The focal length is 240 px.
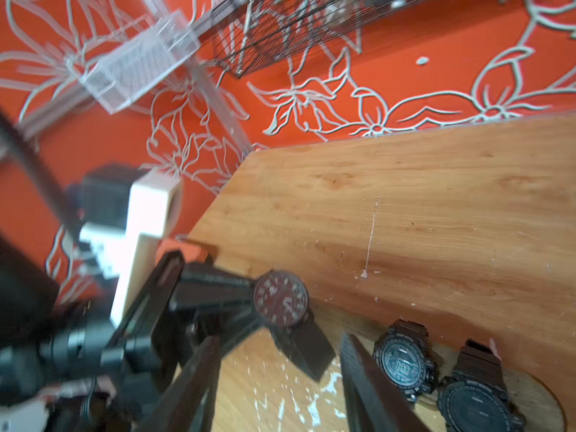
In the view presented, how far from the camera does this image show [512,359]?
274 mm

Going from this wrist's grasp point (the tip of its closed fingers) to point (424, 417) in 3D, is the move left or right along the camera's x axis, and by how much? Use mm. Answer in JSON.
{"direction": "right", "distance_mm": 153}

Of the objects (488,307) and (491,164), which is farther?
(491,164)

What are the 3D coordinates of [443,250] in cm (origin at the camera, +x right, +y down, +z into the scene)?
(23.8, 4.9, 37.9)

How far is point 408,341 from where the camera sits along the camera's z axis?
0.237 meters

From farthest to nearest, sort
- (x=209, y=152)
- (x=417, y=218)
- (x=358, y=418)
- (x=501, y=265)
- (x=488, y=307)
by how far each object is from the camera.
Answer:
1. (x=209, y=152)
2. (x=417, y=218)
3. (x=501, y=265)
4. (x=488, y=307)
5. (x=358, y=418)

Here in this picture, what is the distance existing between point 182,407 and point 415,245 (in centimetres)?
41.5

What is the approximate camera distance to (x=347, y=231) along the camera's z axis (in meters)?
0.486

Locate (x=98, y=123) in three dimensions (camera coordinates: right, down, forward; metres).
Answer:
(-0.475, -0.217, 0.587)

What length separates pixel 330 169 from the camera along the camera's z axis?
2.088ft

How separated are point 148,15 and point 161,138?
0.309 metres

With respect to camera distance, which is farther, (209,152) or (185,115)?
(209,152)

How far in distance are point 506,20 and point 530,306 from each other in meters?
0.433

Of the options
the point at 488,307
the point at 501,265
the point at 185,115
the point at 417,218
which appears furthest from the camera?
the point at 185,115

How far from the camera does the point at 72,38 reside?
532 millimetres

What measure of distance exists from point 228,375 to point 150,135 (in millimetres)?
626

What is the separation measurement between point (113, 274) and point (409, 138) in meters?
0.612

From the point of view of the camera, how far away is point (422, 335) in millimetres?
242

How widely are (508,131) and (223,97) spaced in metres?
0.788

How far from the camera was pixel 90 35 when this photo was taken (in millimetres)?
557

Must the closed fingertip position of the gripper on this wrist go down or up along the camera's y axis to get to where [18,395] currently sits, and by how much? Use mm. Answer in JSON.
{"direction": "down", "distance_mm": 70}

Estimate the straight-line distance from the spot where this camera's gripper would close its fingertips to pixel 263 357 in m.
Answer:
0.351

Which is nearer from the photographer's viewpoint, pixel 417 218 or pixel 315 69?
pixel 417 218

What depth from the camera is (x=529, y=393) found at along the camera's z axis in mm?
196

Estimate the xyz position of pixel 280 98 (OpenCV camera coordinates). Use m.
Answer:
(-0.025, -0.339, 0.738)

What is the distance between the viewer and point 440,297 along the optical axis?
1.121 feet

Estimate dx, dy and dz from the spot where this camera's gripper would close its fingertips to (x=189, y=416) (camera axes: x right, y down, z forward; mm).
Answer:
(-25, 3, -29)
